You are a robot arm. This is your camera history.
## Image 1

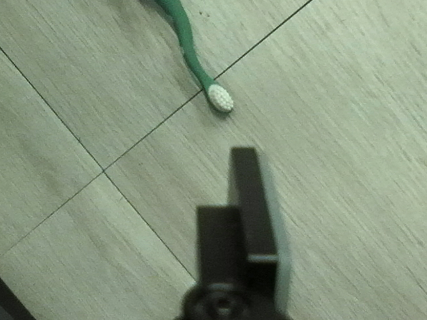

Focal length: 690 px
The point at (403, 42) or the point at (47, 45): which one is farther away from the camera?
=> point at (47, 45)
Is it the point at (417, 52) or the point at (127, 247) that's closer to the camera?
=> point at (417, 52)
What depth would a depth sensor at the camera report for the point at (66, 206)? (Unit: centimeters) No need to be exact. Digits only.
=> 54
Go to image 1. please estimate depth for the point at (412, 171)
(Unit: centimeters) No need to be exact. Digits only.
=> 44
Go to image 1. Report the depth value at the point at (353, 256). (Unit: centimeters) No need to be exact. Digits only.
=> 48
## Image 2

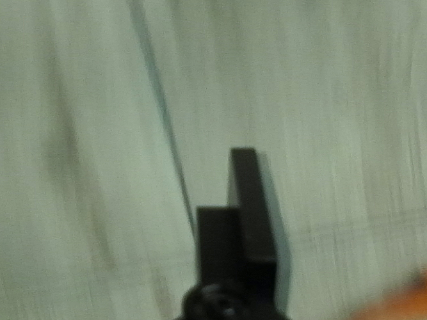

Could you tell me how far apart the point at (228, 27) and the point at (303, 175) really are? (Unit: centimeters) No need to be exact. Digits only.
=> 9
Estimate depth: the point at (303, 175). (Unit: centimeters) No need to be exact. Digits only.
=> 38
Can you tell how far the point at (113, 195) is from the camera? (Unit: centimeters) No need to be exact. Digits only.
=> 37
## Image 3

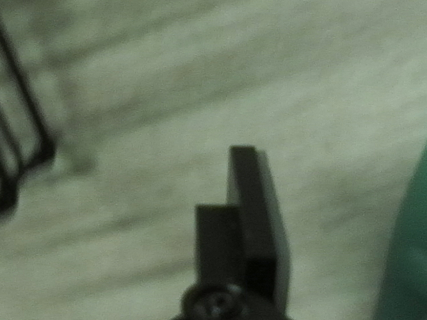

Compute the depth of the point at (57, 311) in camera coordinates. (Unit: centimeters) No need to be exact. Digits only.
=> 20
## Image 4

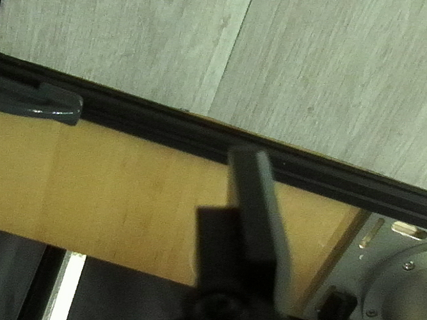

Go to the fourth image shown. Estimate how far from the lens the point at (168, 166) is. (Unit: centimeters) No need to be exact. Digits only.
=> 52
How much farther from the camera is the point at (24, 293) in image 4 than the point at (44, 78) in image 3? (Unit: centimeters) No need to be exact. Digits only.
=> 57
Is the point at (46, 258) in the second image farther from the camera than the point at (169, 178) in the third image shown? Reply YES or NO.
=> YES
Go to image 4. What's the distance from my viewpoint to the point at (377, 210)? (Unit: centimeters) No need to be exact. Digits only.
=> 52
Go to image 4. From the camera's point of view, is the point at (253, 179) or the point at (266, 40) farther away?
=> point at (266, 40)
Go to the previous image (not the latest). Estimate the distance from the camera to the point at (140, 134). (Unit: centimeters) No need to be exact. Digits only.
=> 18
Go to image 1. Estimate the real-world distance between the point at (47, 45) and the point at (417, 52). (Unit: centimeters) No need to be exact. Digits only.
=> 25
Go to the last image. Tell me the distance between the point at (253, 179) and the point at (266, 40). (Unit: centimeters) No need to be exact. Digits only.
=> 34
